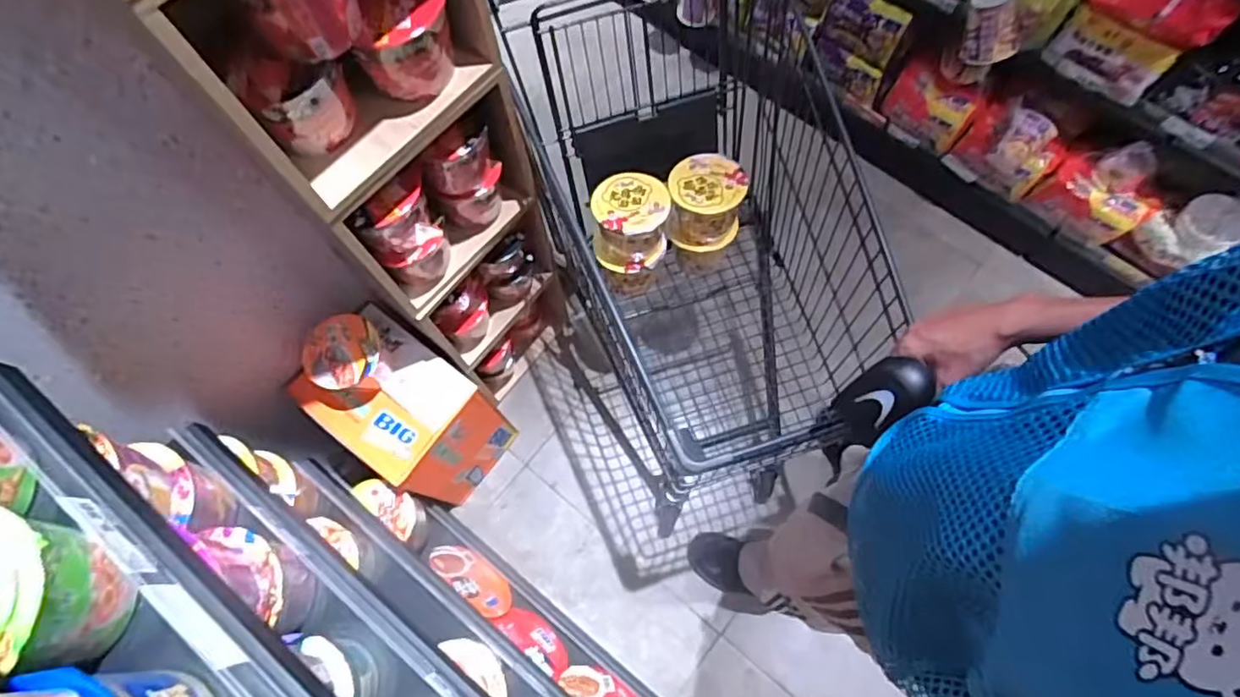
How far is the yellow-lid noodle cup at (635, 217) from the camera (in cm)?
106.0
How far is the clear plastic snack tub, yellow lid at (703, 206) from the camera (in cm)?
107.0
